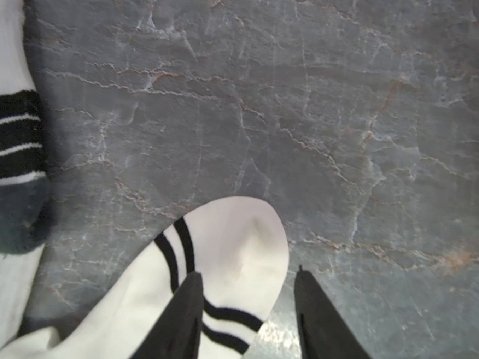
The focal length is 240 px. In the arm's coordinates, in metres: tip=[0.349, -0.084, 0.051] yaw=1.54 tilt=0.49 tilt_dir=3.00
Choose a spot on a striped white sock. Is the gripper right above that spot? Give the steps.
Striped white sock: at (233, 243)
Spot straight below the gripper: (240, 250)
Gap right in the picture ≈ -0.004 m
Gap up in the picture ≈ 0.003 m
Picture right, in the arm's axes = (cos(yaw), sin(yaw)) = (cos(1.54), sin(1.54)) = (0.031, 1.000)
Picture up, in the arm's axes = (-sin(yaw), cos(yaw)) = (-1.000, 0.031)
Move = gap right * picture right + gap up * picture up = -0.004 * (0.031, 1.000) + 0.003 * (-1.000, 0.031) = (-0.003, -0.004) m
Target = tip + move = (0.349, -0.084) + (-0.003, -0.004) = (0.346, -0.088) m
Distance to move = sqrt((-0.003)^2 + (-0.004)^2) = 0.005 m
Lined up (within 0.02 m)? 0.005 < 0.02, so yes
